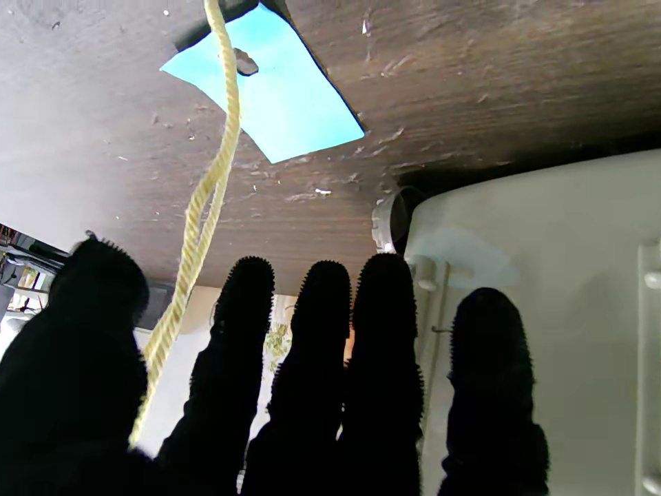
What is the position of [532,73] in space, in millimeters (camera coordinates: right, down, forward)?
(92, -80, 190)

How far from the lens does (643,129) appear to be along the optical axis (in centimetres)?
20.7

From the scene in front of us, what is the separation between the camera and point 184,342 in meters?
0.768

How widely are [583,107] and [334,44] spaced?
0.126m

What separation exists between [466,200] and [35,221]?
0.707 metres

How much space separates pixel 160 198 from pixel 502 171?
0.349m

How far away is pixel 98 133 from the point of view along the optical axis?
0.317m

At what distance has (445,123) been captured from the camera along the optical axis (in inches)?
9.02

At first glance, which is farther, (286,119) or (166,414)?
(166,414)

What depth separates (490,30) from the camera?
0.572 feet

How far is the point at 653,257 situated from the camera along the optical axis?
0.175 meters

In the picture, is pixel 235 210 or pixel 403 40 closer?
pixel 403 40

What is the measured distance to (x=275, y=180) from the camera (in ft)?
1.082

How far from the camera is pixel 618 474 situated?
153mm

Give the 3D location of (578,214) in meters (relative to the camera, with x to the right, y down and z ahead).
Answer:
(0.125, -0.016, 0.208)

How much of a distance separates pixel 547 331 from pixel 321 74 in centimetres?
17.6

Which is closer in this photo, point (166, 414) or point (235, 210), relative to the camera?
point (235, 210)

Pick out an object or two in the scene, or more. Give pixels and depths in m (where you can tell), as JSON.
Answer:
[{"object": "suitcase", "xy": [574, 290], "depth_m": 0.193}, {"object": "tag", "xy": [285, 103], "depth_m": 0.238}, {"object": "cord", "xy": [203, 200]}]
